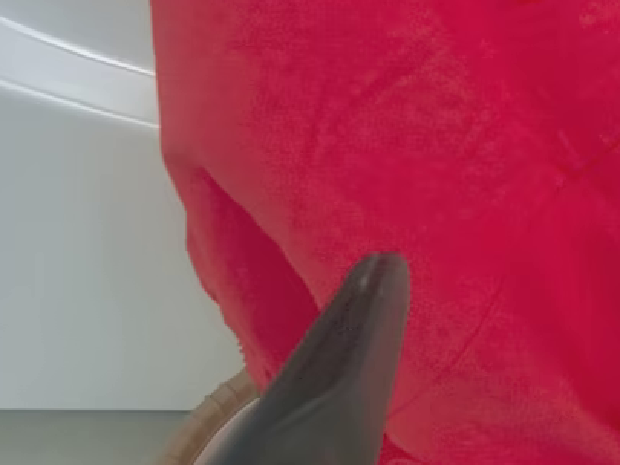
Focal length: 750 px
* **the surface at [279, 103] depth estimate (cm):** 18
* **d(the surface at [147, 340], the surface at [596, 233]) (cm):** 24
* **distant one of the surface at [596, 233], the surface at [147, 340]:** surface at [147, 340]
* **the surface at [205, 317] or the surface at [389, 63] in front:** surface at [389, 63]
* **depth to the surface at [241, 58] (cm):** 18
